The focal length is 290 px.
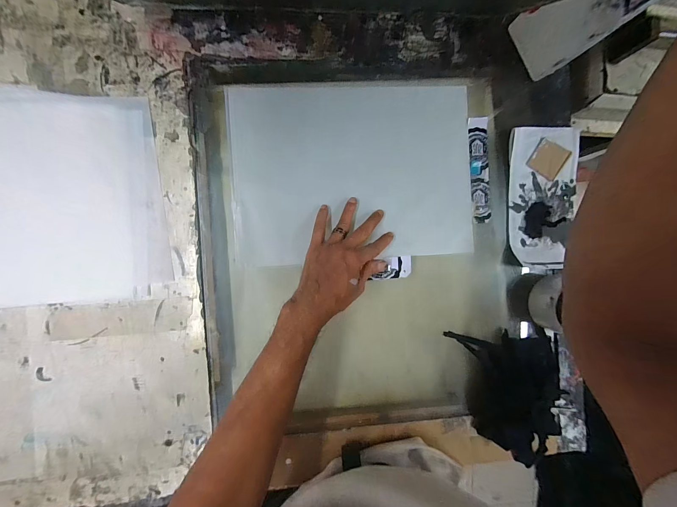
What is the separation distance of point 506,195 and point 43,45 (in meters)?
0.666

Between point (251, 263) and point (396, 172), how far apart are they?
249 millimetres

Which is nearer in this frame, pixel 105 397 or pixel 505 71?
pixel 105 397

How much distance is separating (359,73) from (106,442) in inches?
24.49

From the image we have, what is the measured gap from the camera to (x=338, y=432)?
0.430 meters

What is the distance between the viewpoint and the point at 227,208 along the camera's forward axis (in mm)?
405

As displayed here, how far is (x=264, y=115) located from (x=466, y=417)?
0.536m

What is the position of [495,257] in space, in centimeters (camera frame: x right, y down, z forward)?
(25.5, 0.6, 47.4)

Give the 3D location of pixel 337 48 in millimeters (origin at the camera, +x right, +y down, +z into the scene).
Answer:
(-2, -291, 415)

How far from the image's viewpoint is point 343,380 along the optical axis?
47.5 cm

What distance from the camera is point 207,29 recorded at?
393 mm

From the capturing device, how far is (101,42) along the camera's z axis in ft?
1.249

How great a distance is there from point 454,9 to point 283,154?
1.051ft

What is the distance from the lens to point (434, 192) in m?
0.440

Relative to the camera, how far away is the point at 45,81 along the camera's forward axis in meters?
0.376

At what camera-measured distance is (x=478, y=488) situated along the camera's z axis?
1263 millimetres

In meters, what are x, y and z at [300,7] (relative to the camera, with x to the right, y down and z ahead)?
(-0.053, -0.339, 0.403)

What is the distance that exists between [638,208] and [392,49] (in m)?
0.406

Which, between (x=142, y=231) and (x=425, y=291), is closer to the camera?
(x=142, y=231)

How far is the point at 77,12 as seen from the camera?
1.227 feet

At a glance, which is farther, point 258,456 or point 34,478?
point 34,478
